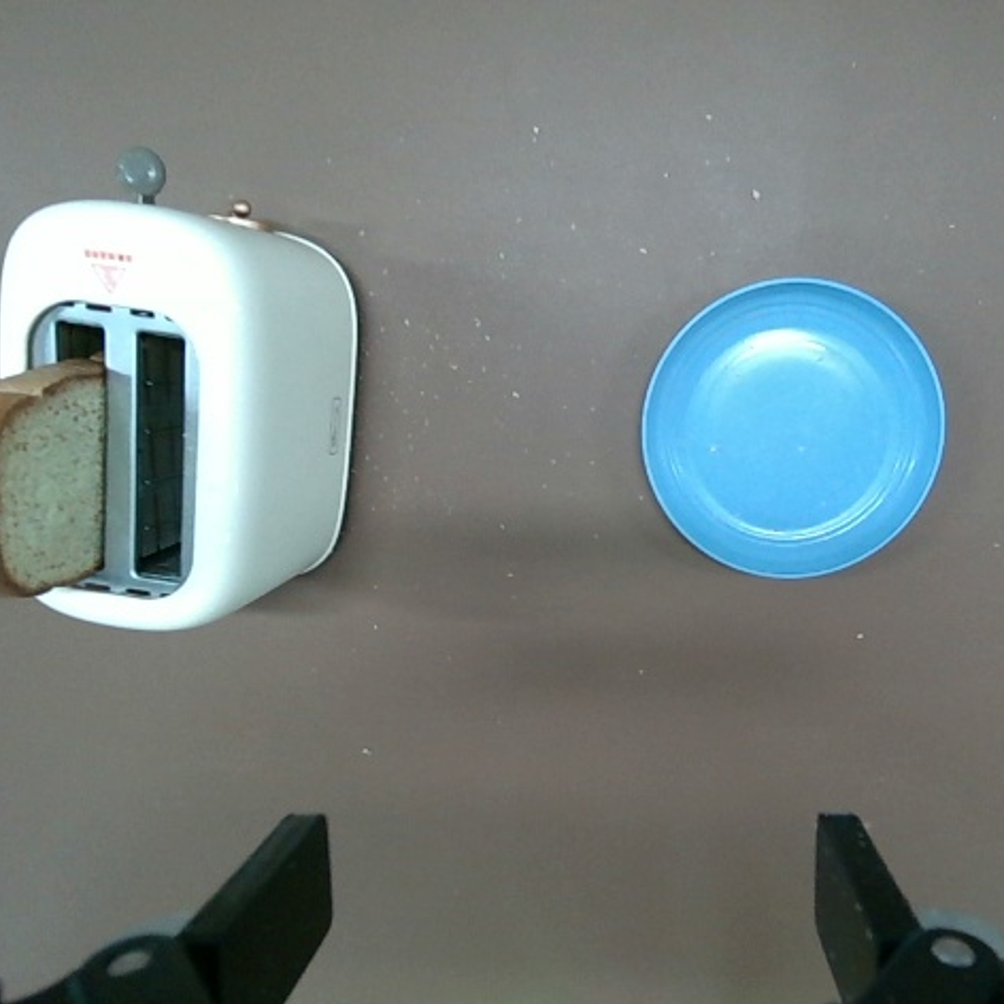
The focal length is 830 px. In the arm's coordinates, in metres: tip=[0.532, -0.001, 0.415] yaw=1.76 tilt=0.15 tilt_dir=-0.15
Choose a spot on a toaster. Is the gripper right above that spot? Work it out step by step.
Toaster: pixel (218, 320)
Going straight down, the gripper lands at: (644, 468)
Gap right in the image ≈ -0.205 m
Gap up in the image ≈ 0.105 m
Image right, in the arm's axes = (cos(yaw), sin(yaw)) = (cos(1.76), sin(1.76)) = (-0.188, 0.982)
Image up, in the arm's axes = (-sin(yaw), cos(yaw)) = (-0.982, -0.188)
Move = gap right × image right + gap up × image up = -0.205 × (-0.188, 0.982) + 0.105 × (-0.982, -0.188) = (-0.065, -0.221) m
Goal = tip + move = (0.532, -0.001) + (-0.065, -0.221) = (0.467, -0.222) m
Distance to move = √((-0.065)² + (-0.221)²) = 0.230 m
Lined up (within 0.02 m)? 0.230 ≥ 0.02, so no
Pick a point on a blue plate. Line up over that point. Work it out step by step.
Blue plate: pixel (794, 403)
Going straight down, the gripper lands at: (644, 468)
Gap right in the image ≈ 0.102 m
Gap up in the image ≈ 0.045 m
Image right, in the arm's axes = (cos(yaw), sin(yaw)) = (cos(1.76), sin(1.76)) = (-0.188, 0.982)
Image up, in the arm's axes = (-sin(yaw), cos(yaw)) = (-0.982, -0.188)
Move = gap right × image right + gap up × image up = 0.102 × (-0.188, 0.982) + 0.045 × (-0.982, -0.188) = (-0.063, 0.092) m
Goal = tip + move = (0.532, -0.001) + (-0.063, 0.092) = (0.469, 0.091) m
Distance to move = √((-0.063)² + 0.092²) = 0.112 m
Lined up already (within 0.02 m)? 0.112 ≥ 0.02, so no
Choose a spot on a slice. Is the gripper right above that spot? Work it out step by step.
Slice: pixel (28, 437)
Going straight down, the gripper lands at: (644, 468)
Gap right in the image ≈ -0.271 m
Gap up in the image ≈ 0.055 m
Image right, in the arm's axes = (cos(yaw), sin(yaw)) = (cos(1.76), sin(1.76)) = (-0.188, 0.982)
Image up, in the arm's axes = (-sin(yaw), cos(yaw)) = (-0.982, -0.188)
Move = gap right × image right + gap up × image up = -0.271 × (-0.188, 0.982) + 0.055 × (-0.982, -0.188) = (-0.003, -0.276) m
Goal = tip + move = (0.532, -0.001) + (-0.003, -0.276) = (0.529, -0.277) m
Distance to move = √((-0.003)² + (-0.276)²) = 0.276 m
Lined up (within 0.02 m)? 0.276 ≥ 0.02, so no
